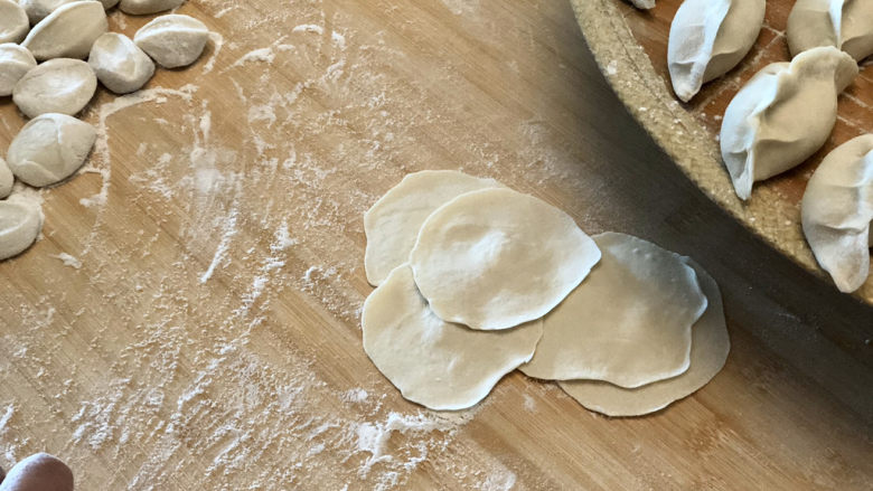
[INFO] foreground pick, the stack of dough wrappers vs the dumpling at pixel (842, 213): the dumpling
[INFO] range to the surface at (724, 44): 19.1 inches
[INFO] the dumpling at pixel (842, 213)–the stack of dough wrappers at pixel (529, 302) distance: 5.7 inches
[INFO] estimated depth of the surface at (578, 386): 20.0 inches
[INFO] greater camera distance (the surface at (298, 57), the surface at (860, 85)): the surface at (298, 57)
